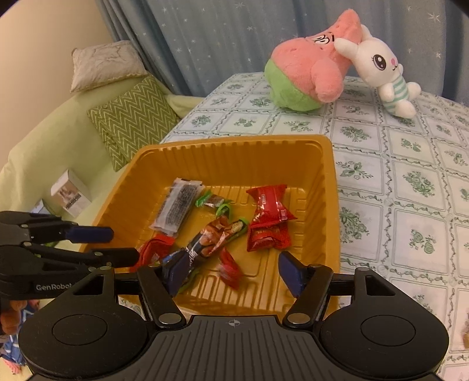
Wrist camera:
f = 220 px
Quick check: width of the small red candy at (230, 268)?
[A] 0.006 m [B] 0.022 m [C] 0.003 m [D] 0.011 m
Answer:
B
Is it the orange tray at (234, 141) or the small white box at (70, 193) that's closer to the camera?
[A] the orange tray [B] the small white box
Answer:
A
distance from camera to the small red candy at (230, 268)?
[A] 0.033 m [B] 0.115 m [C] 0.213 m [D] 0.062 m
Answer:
C
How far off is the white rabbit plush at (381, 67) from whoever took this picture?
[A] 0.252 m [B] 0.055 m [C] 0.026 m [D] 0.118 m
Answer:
A
